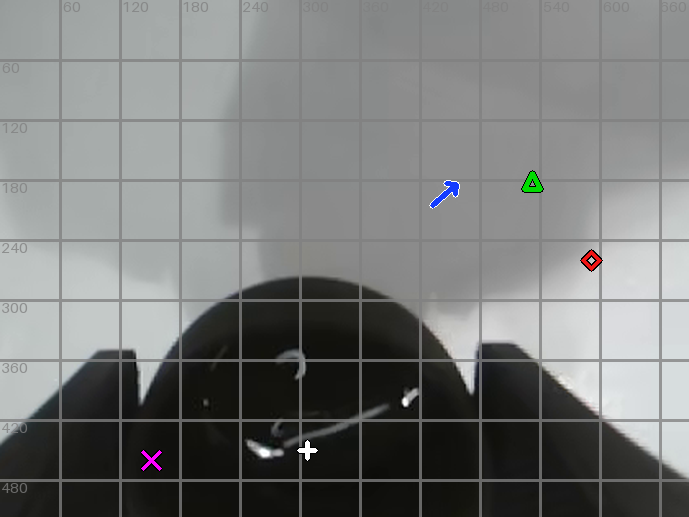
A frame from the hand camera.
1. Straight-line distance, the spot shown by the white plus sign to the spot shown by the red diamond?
That's roughly 6.1 centimeters.
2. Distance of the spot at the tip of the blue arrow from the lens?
It's roughly 15.0 centimeters from the lens.
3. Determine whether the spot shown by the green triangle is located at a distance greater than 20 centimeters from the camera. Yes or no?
no
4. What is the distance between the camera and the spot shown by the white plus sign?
The camera is 13.9 centimeters from the spot shown by the white plus sign.
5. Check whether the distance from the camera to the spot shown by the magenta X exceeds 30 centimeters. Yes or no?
no
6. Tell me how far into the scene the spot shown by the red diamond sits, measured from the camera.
Its depth is about 15.3 centimeters.
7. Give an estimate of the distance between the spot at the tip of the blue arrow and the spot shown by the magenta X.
It's about 7.1 centimeters.
